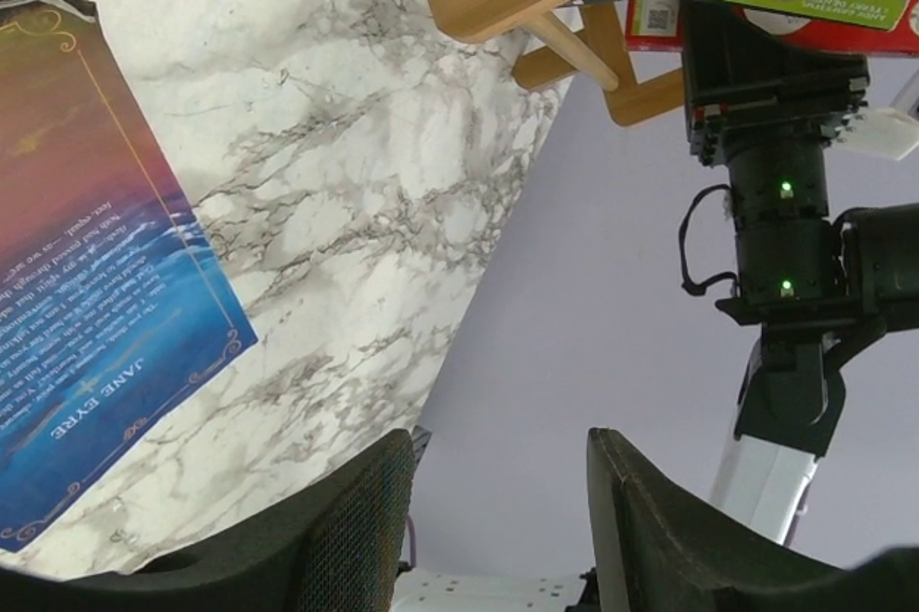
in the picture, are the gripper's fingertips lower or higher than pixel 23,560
The gripper's fingertips are higher in the picture.
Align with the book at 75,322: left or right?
Relative to the gripper, the book at 75,322 is on the left.
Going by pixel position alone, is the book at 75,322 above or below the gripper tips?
In the shot, the book at 75,322 is above the gripper tips.
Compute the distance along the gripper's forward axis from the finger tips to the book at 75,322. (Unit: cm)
The approach depth from the fingertips to the book at 75,322 is about 8.9 centimetres.
